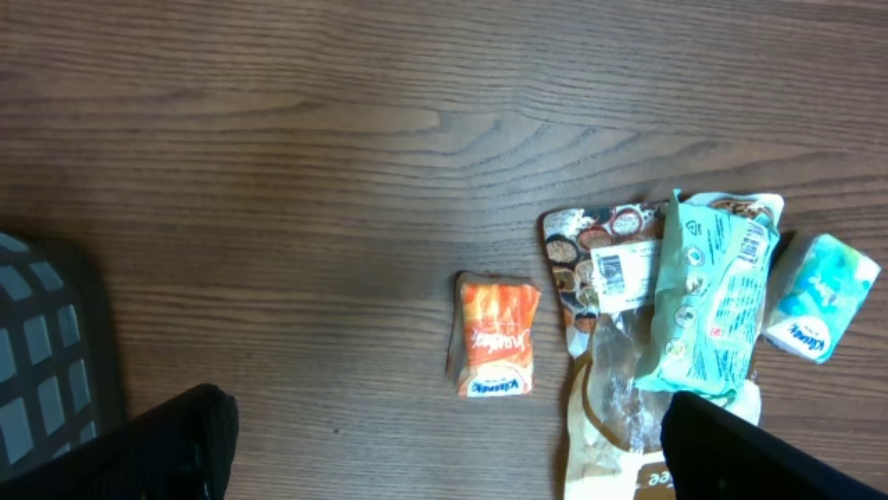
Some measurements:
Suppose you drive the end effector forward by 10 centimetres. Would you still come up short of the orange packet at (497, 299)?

yes

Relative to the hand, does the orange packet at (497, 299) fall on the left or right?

right

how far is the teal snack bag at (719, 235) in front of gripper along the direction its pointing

17.0 centimetres

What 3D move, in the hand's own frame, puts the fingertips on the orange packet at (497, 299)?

right by 3.2 centimetres / down by 7.5 centimetres / forward by 16.3 centimetres

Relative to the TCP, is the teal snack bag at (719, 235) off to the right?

yes

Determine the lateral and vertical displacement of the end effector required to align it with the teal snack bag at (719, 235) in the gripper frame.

right by 16.1 centimetres / down by 3.5 centimetres

